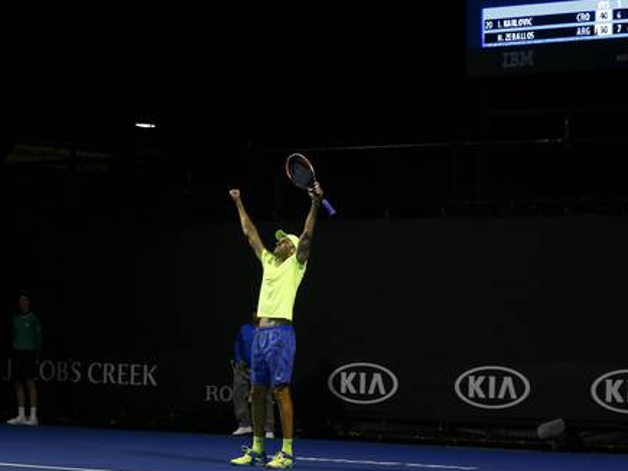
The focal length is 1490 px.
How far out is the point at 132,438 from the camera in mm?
18274

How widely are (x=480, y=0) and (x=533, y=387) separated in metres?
6.12

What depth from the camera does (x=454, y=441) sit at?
18.5 meters

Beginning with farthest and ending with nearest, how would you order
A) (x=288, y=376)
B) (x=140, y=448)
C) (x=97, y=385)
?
(x=97, y=385) > (x=140, y=448) > (x=288, y=376)

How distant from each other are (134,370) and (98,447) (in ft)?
12.7

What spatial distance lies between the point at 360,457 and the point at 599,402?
3.30 m

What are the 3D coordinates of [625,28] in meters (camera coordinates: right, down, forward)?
(4.22, -2.81, 20.28)

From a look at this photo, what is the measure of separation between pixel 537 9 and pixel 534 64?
2.53 feet

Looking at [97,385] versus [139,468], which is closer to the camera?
[139,468]

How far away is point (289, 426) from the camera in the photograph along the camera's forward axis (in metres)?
13.4

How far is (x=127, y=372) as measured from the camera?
67.2 ft

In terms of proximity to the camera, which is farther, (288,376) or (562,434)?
(562,434)

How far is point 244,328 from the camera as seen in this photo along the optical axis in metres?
18.7

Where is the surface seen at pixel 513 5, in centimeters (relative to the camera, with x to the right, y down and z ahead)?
(281, -325, 2113)

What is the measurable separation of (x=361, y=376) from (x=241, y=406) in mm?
1603

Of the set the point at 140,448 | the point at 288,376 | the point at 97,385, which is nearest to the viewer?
the point at 288,376

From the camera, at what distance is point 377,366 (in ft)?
62.0

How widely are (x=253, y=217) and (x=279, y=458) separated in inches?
270

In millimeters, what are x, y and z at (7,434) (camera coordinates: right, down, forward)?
(-3811, 2472, 18460)

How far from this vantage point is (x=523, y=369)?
1808 cm

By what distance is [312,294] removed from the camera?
19.4m

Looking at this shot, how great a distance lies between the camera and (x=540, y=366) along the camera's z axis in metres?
18.0
